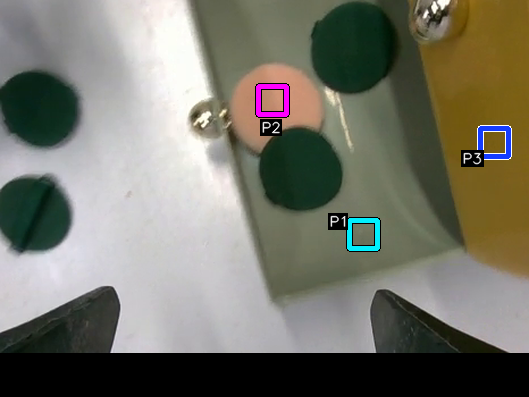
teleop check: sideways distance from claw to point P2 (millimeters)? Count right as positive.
13

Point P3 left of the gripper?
no

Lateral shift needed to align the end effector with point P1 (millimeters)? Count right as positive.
65

